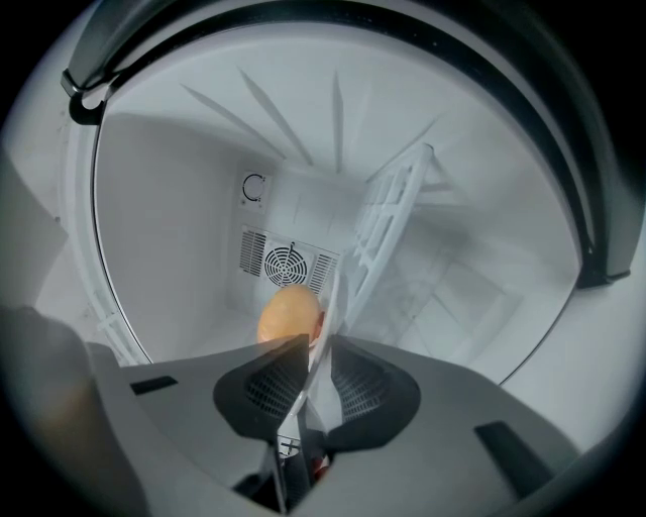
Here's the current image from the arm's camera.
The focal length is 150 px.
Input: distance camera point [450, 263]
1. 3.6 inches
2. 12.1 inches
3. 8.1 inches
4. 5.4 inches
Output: 3
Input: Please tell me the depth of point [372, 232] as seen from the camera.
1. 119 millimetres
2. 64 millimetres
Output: 1
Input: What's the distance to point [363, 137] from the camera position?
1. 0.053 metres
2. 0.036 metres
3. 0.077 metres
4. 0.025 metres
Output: 3
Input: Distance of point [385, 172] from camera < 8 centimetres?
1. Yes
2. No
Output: 2
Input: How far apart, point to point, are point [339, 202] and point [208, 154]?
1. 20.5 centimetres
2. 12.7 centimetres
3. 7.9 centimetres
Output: 1
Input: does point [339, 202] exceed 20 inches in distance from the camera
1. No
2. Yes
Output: 1
